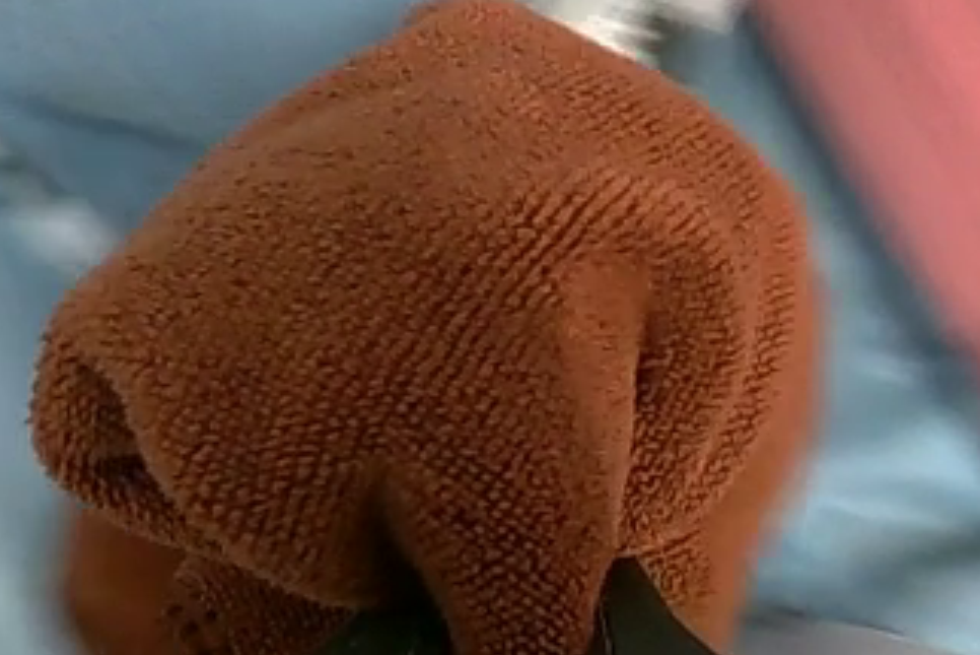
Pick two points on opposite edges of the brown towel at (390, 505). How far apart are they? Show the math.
Real size ≈ 8.1 cm
Endpoints: (42, 363), (724, 642)
Size in the image = sqrt((724 - 42)^2 + (642 - 363)^2) = 737 px
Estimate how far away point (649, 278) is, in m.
0.112
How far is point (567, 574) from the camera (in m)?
0.101
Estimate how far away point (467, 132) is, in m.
0.115
